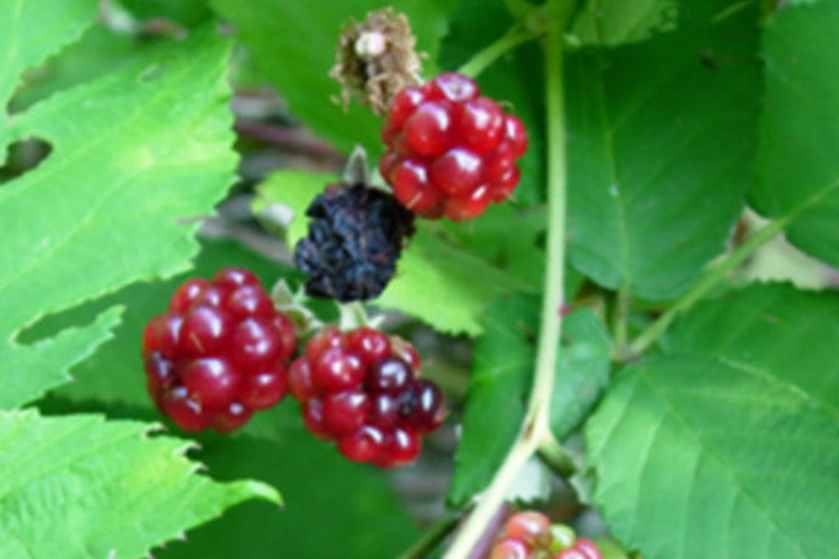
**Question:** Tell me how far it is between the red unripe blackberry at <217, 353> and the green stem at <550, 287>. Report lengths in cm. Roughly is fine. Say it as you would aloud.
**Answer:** Four centimetres.

